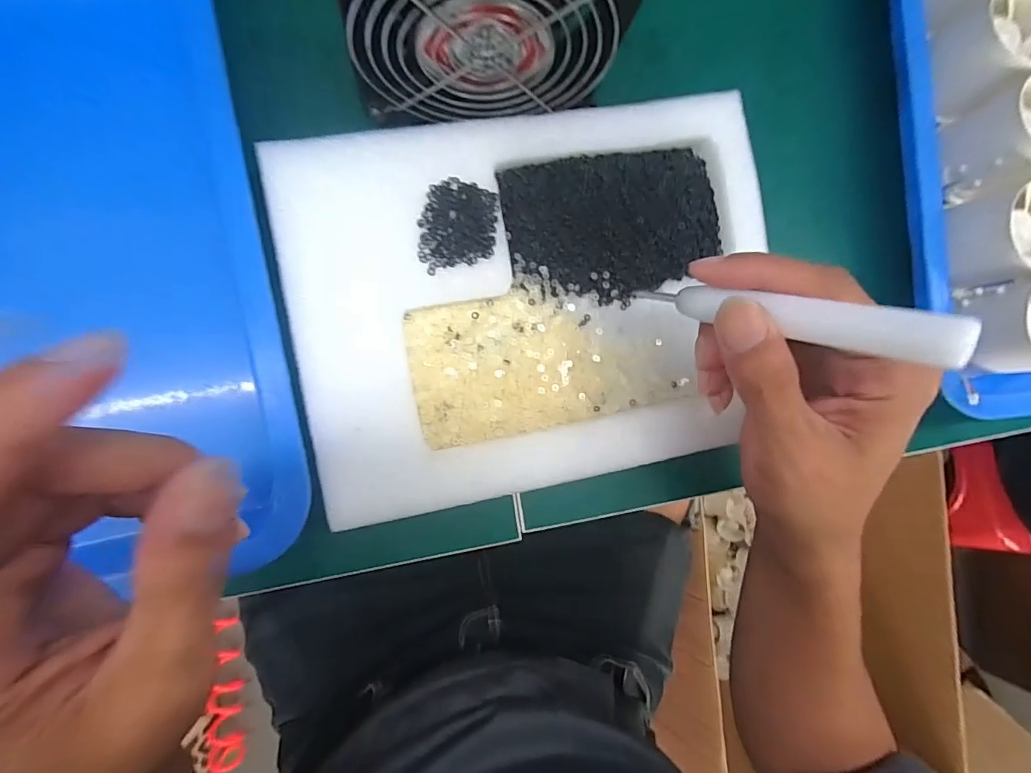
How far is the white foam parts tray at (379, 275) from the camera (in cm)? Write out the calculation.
Edge pixels: (288, 330), (765, 240)
Physical size parallel to the image plane ≈ 25.1 cm
Apparent size = √((765 - 288)² + (330 - 240)²) = 485 px
Focal length ≈ 480 px
Distance = focal length × physical size / apparent size = 480 × 25.1 / 485 = 24.8 cm
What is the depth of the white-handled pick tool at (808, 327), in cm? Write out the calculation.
Edge pixels: (635, 296), (979, 338)
Physical size parallel to the image plane ≈ 12.9 cm
Apparent size = √((979 - 635)² + (338 - 296)²) = 347 px
Distance = focal length × physical size / apparent size = 480 × 12.9 / 347 = 17.8 cm
